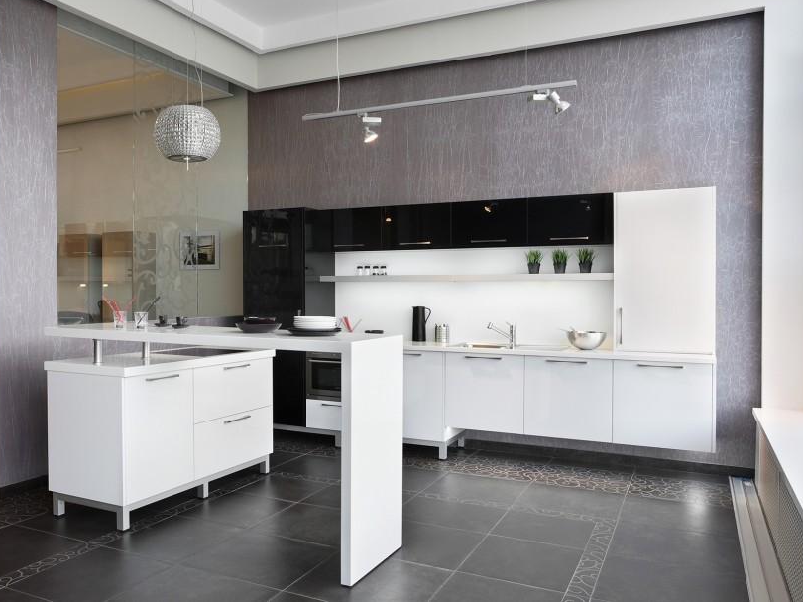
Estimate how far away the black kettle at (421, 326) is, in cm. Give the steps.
Edges: (422, 306), (420, 342)
Real size ≈ 31.4 cm
Size in pixels = sqrt((422 - 420)^2 + (342 - 306)^2) = 36 px
Focal length ≈ 700 px
Depth = focal length * real size / size in pixels = 700 * 31.4 / 36 = 610.6 cm
